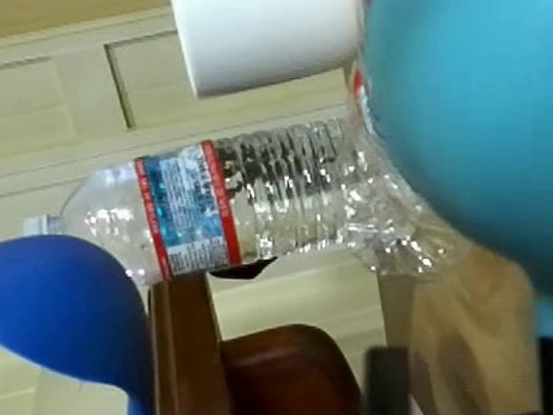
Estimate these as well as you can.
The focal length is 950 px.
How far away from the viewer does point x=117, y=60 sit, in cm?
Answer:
193.8 cm
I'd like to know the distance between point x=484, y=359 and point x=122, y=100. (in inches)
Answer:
63.0 in
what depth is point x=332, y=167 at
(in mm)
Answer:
497 mm
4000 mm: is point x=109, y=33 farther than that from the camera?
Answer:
No
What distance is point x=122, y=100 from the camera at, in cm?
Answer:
196.6 cm
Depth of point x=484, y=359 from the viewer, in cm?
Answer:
44.1 cm
